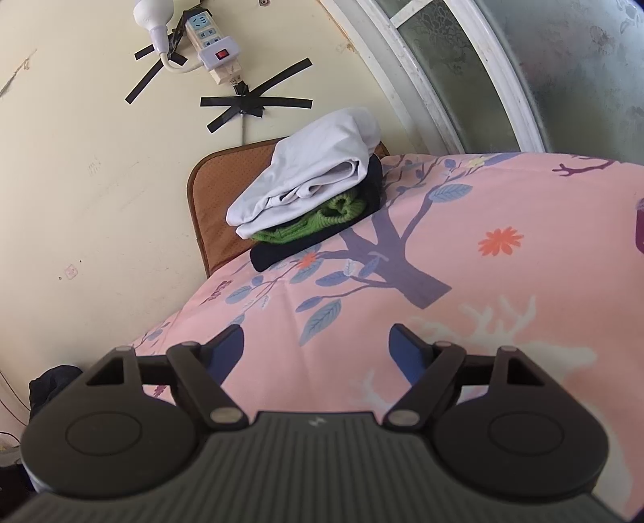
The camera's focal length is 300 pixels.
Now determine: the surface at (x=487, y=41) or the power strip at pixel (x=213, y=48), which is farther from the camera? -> The power strip at pixel (x=213, y=48)
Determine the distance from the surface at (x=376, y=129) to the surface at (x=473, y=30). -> 0.201 metres
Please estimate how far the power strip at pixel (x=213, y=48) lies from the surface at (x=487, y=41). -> 0.419 metres
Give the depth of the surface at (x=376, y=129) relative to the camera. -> 0.370 metres
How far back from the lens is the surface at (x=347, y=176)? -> 0.310 metres
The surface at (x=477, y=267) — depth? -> 0.177 metres
